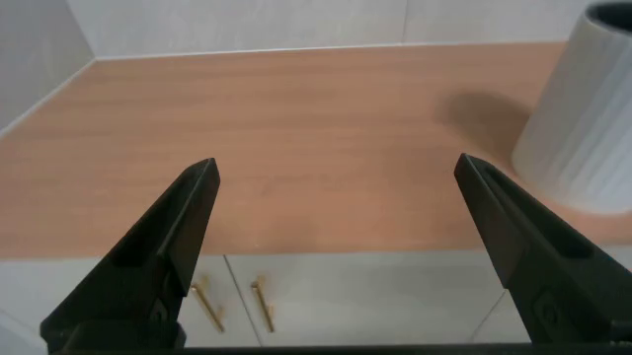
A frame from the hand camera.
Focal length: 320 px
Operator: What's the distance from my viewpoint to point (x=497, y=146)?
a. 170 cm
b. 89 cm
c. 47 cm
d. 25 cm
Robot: c. 47 cm
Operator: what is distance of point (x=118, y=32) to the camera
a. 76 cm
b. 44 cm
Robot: a. 76 cm
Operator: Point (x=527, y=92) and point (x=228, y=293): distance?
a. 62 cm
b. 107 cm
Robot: a. 62 cm
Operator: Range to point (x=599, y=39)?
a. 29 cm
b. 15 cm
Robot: a. 29 cm
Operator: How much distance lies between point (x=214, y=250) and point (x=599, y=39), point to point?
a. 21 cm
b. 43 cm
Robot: b. 43 cm
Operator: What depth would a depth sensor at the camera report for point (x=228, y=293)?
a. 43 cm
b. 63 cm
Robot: a. 43 cm
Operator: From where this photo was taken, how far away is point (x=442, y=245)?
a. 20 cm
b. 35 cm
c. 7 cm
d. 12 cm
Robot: b. 35 cm
